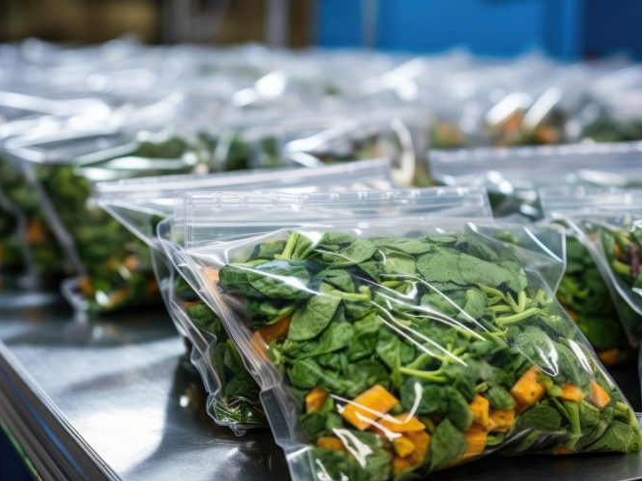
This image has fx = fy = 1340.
1. How far away does the point at (463, 282) sit from the point where this was shot?
70.2 cm.
2. Distance from camera to the clear zip-lock bag at (396, 342): does it exceed 100 cm? Answer yes or no.
No.
3. How far does the camera sit from the diced orange carrot at (369, 407)?
64.6 cm.
4. camera to the point at (291, 343) distance pls
66.4 cm.
5. what is distance of the point at (411, 381) to the camera
65.2 cm.
